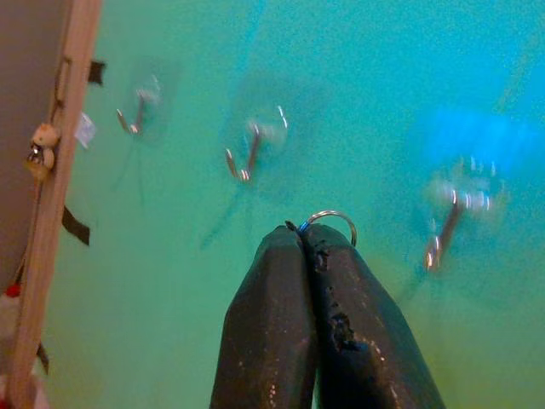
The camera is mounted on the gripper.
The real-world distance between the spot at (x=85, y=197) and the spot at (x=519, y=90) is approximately 33.6 cm.
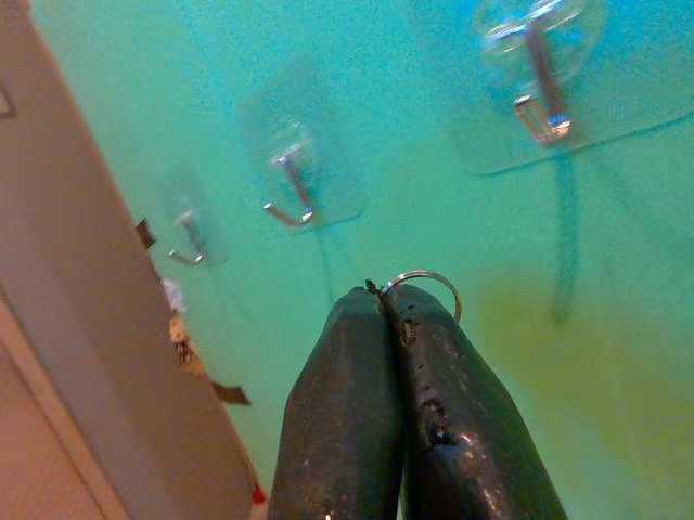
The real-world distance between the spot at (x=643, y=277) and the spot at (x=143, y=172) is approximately 29.6 cm.
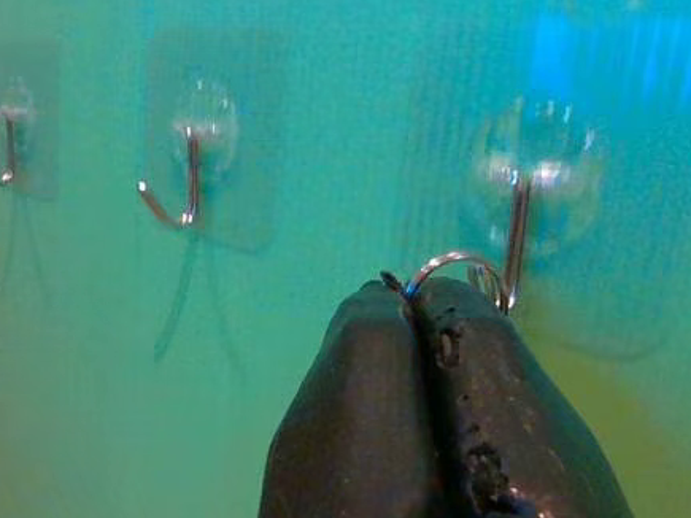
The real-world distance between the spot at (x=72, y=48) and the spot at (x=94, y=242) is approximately 7.4 cm.
